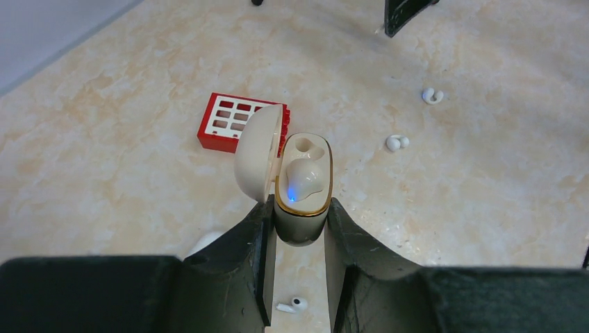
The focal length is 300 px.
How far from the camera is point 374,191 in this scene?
363 mm

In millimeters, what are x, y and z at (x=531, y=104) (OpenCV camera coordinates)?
(332, -89, 425)

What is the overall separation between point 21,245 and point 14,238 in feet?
0.045

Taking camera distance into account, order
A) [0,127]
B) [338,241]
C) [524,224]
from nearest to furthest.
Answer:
[338,241], [524,224], [0,127]

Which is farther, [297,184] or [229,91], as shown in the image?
[229,91]

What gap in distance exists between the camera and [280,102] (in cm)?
41.0

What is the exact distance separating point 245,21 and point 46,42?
0.289 meters

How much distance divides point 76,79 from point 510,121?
1.992ft

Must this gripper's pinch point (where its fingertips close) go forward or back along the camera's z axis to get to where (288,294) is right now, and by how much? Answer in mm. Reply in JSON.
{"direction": "forward", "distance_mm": 164}

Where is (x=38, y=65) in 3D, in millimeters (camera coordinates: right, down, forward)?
(-374, -145, 426)

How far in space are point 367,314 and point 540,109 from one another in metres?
0.503

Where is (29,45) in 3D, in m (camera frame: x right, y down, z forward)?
(-0.380, -0.171, 0.418)

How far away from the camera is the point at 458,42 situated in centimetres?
47.0

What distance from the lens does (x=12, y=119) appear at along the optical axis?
1.265 feet

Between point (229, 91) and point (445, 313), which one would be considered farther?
point (229, 91)

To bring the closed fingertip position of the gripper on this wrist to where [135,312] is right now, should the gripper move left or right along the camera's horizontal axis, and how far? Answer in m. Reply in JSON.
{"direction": "left", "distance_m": 0.017}

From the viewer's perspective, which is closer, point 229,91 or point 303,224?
point 303,224

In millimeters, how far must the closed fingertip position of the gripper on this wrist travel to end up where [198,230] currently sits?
225

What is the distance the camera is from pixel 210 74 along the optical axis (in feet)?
1.397

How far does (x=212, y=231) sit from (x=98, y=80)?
28.2cm

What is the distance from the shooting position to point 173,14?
0.472 metres

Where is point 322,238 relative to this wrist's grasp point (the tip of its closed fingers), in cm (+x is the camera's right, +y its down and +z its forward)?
(2.6, 6.1, 18.9)

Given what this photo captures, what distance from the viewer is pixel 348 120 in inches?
15.85

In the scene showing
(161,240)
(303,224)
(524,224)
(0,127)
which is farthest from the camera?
(0,127)

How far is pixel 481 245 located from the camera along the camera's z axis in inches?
13.41

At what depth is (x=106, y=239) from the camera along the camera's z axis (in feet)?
1.077

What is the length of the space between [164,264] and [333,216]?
9.0 cm
